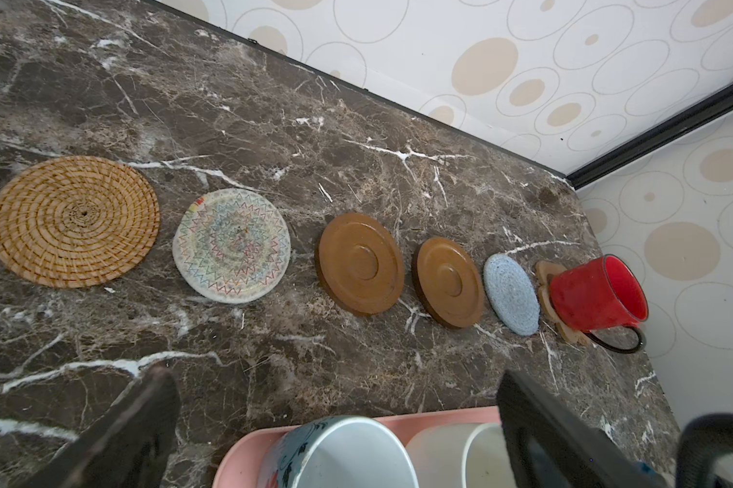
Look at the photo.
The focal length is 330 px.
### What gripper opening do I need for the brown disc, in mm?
109

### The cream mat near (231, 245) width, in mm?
103

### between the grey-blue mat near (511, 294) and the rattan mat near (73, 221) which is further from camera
grey-blue mat

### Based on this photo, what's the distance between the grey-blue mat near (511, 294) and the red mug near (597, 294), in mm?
108

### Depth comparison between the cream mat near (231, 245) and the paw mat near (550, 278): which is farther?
paw mat

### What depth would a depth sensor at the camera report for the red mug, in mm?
442

